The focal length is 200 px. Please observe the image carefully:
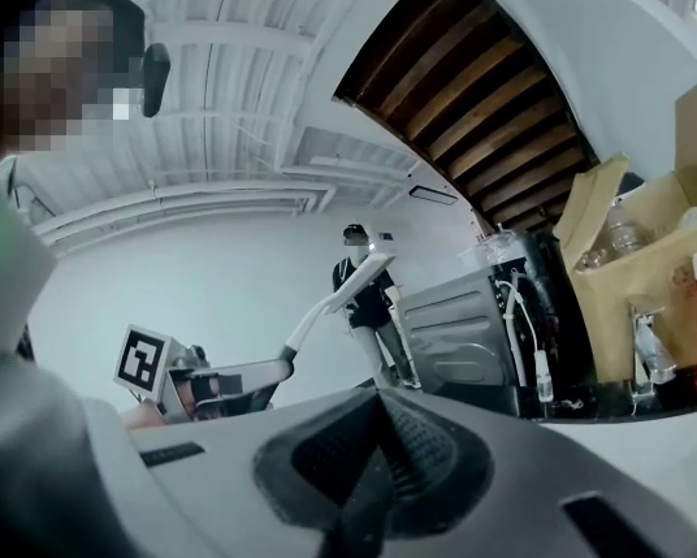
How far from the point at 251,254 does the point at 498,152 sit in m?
2.661

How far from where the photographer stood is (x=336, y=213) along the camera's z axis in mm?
2645

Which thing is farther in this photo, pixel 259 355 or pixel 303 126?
pixel 259 355

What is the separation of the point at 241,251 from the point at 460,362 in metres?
2.167

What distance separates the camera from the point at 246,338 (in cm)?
177.1

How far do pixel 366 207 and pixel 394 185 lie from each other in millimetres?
587

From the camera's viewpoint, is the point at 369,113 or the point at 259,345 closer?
the point at 369,113

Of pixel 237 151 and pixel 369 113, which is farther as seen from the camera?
pixel 237 151

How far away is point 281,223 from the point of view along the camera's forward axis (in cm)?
227.9

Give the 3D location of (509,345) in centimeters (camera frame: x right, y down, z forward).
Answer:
(53.9, 22.3, 51.2)

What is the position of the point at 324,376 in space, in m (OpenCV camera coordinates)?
(-0.272, 1.023, 1.940)

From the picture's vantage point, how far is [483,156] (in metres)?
1.343

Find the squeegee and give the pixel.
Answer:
[332,301]

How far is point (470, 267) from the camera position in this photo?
27.01 inches

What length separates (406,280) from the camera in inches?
110.39

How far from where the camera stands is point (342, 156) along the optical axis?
7.000 feet

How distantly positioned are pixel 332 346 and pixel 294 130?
6.817 ft

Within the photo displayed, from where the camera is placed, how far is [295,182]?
1910 mm
